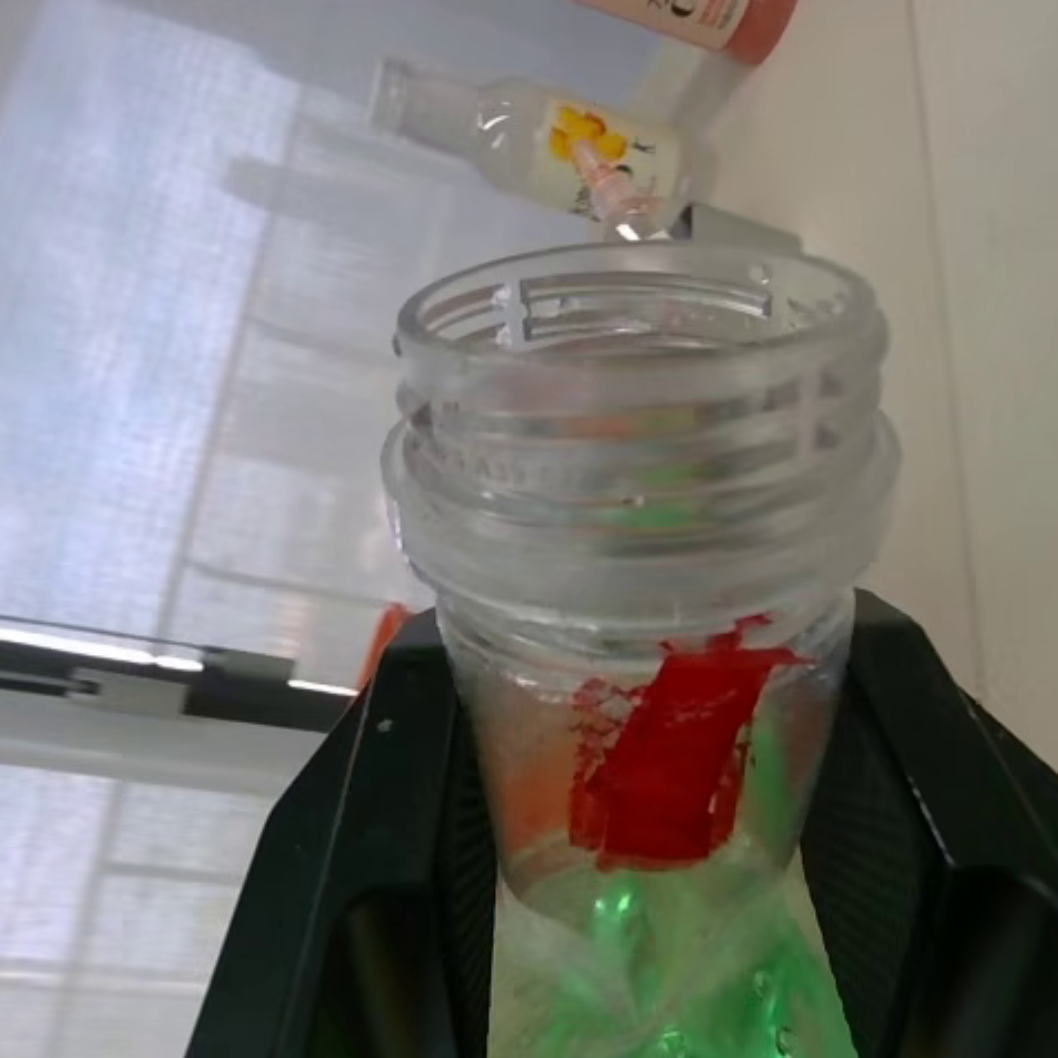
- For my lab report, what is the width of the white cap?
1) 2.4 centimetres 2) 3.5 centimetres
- 2
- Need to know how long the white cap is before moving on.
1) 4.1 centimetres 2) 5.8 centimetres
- 2
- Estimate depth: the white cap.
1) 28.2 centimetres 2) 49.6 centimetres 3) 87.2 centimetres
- 2
